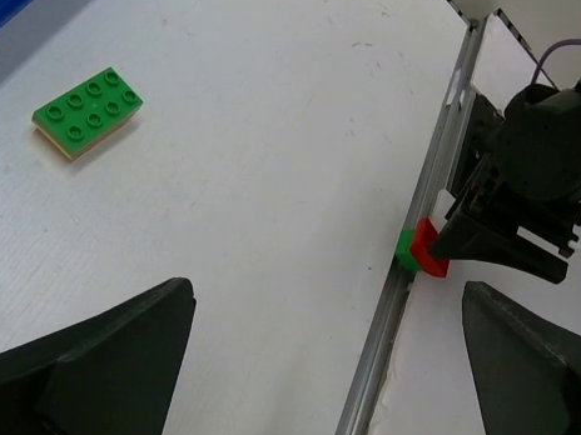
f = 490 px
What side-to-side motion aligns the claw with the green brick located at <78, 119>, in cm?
16.6 cm to the left
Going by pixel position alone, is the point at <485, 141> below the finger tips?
no
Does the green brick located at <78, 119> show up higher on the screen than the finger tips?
yes
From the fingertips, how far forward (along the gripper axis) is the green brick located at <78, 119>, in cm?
17.4 cm
